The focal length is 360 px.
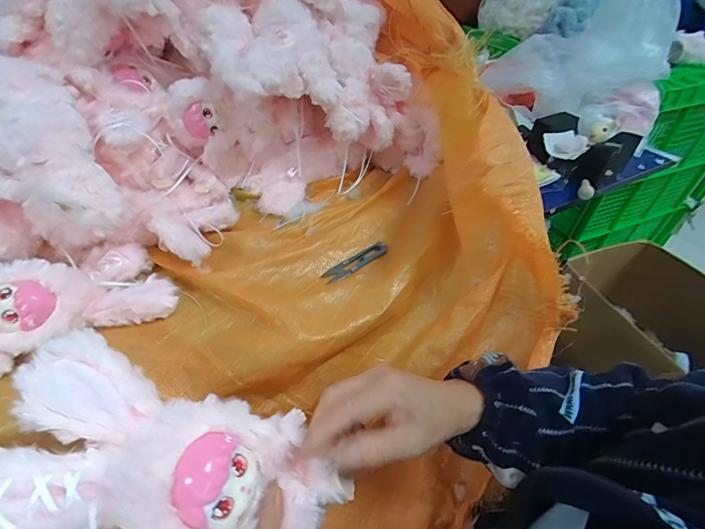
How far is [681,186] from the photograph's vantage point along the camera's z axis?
1.062m

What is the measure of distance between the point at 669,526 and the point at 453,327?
0.869 feet

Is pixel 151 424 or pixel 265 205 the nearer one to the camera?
pixel 151 424

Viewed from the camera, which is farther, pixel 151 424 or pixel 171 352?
pixel 171 352

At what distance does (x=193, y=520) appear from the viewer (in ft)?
0.681

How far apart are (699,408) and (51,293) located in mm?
547

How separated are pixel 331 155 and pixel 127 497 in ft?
1.655

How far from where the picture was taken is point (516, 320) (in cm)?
44.0

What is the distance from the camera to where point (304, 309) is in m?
0.407

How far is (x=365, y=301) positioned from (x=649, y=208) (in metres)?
1.120

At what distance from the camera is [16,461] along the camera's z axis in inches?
8.21

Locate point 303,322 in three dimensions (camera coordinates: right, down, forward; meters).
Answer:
(-0.054, 0.063, 0.394)

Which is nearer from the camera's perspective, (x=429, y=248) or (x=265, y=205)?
(x=429, y=248)

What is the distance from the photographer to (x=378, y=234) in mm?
509

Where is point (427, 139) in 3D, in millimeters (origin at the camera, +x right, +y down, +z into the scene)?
(119, -197, 565)

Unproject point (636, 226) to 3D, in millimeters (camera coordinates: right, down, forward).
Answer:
(875, -119, 1101)

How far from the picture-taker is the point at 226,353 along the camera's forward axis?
37.1 cm

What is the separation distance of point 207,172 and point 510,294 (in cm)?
44.2

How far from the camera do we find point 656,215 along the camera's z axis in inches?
44.05

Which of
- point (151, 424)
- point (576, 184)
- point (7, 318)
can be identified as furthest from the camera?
point (576, 184)

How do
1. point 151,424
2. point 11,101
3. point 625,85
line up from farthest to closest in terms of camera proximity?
point 625,85, point 11,101, point 151,424

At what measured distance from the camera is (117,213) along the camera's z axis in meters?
0.383

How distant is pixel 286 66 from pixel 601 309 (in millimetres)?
774
